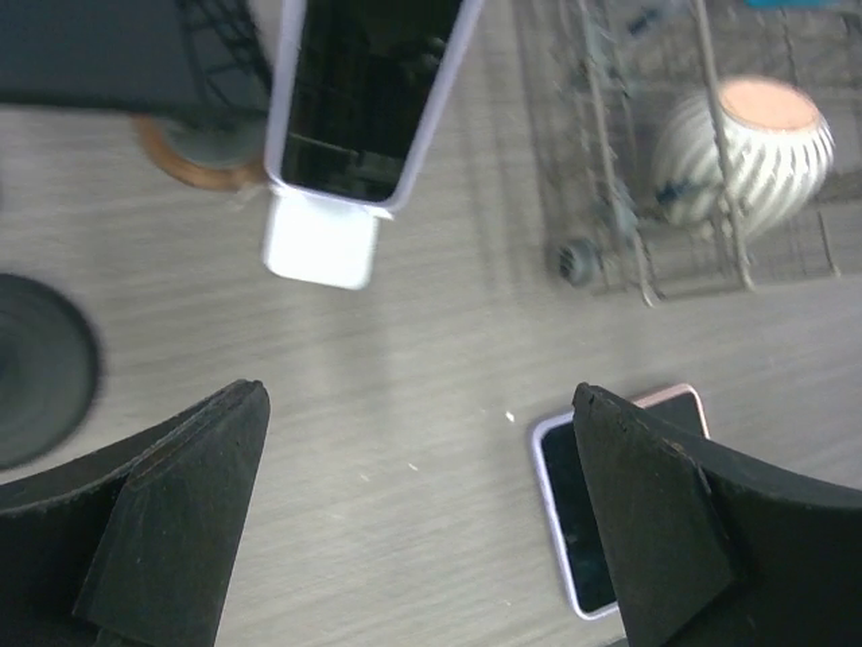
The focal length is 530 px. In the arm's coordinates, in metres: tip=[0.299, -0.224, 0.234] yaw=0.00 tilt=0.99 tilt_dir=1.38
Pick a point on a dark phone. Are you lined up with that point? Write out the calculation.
Dark phone: pixel (369, 53)
Where the gripper would land if lowered vertically: (333, 381)
Offset right in the picture: about -0.002 m
Offset up in the picture: about 0.149 m
Picture right, in the arm's axes = (cos(yaw), sin(yaw)) = (cos(0.00), sin(0.00)) = (1.000, 0.000)
Picture up, in the arm's axes = (-sin(yaw), cos(yaw)) = (0.000, 1.000)
Move = offset right * picture right + offset up * picture up = -0.002 * (1.000, 0.000) + 0.149 * (0.000, 1.000) = (-0.002, 0.149) m
Target = tip + move = (0.299, -0.224) + (-0.002, 0.149) = (0.297, -0.075) m
Distance to move = sqrt((-0.002)^2 + 0.149^2) = 0.149 m
Lined up (within 0.02 m)? 0.149 >= 0.02, so no
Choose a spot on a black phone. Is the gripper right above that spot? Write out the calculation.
Black phone: pixel (678, 405)
Where the gripper would land if lowered vertically: (333, 381)
Offset right in the picture: about 0.269 m
Offset up in the picture: about -0.020 m
Picture right, in the arm's axes = (cos(yaw), sin(yaw)) = (cos(0.00), sin(0.00)) = (1.000, 0.000)
Picture up, in the arm's axes = (-sin(yaw), cos(yaw)) = (0.000, 1.000)
Move = offset right * picture right + offset up * picture up = 0.269 * (1.000, 0.000) + (-0.020) * (0.000, 1.000) = (0.269, -0.020) m
Target = tip + move = (0.299, -0.224) + (0.269, -0.020) = (0.568, -0.244) m
Distance to move = sqrt(0.269^2 + (-0.020)^2) = 0.270 m
Lined up (within 0.02 m)? 0.270 >= 0.02, so no
